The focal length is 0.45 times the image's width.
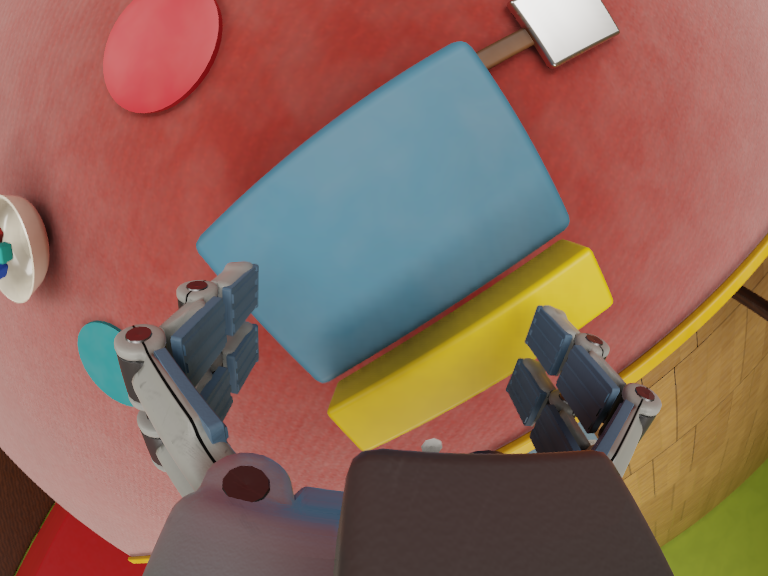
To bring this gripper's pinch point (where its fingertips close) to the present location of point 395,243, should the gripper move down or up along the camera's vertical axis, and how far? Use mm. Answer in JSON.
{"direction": "up", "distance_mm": 45}

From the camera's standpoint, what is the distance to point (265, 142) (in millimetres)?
237

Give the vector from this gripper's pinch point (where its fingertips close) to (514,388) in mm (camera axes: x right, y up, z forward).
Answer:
(57, -27, 3)

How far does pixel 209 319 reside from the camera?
9.4 cm

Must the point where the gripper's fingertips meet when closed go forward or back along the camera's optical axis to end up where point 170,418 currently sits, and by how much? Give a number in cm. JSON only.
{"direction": "back", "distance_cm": 8.9}

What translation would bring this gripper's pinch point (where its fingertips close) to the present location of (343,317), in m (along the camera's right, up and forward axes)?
(-0.029, 0.003, 0.059)

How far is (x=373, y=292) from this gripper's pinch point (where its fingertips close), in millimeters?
57

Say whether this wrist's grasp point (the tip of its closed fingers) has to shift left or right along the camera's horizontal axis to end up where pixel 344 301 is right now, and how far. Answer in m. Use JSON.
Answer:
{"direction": "left", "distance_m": 0.028}

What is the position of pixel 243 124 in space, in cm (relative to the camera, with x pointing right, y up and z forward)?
(-10.7, 12.5, 23.0)

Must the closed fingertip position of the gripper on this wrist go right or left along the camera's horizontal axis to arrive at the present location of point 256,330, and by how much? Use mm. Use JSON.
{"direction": "left", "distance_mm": 60}

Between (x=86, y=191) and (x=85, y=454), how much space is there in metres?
0.475

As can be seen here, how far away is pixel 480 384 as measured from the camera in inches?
7.29

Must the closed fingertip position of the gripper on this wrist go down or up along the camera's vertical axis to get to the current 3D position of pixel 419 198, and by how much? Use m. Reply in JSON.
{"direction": "up", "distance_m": 0.068}

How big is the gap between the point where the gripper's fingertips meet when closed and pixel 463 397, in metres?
0.071

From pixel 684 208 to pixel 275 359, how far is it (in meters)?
0.448

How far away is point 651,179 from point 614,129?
6.6 cm

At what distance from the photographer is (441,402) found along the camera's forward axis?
19.0 cm

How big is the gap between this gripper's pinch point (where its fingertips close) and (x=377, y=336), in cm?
6.6

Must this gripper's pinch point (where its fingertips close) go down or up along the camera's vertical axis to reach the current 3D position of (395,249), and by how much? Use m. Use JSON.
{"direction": "up", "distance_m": 0.042}

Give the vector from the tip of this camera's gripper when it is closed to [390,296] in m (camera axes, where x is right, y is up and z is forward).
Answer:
(-0.001, 0.015, 0.055)
